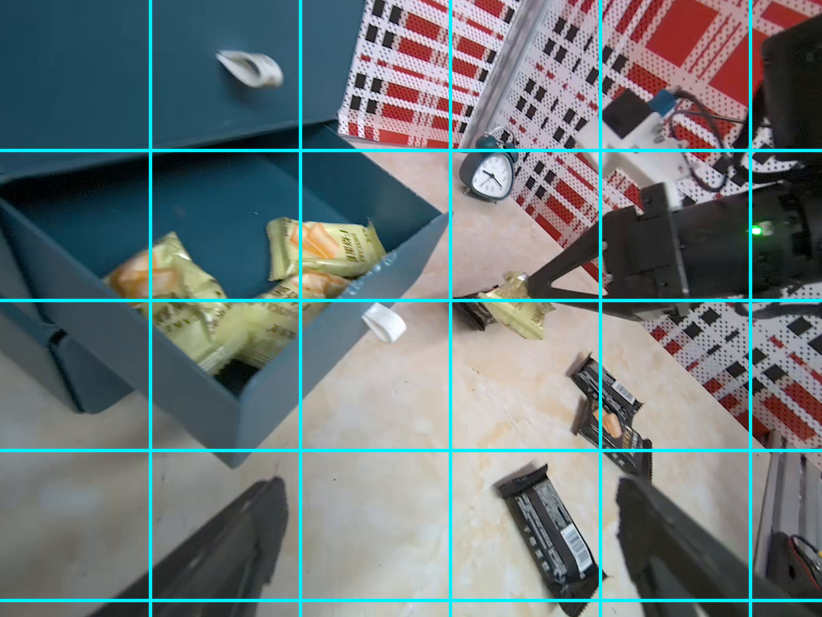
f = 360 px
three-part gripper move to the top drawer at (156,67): Left 11.6 centimetres; up 10.1 centimetres; forward 10.3 centimetres.
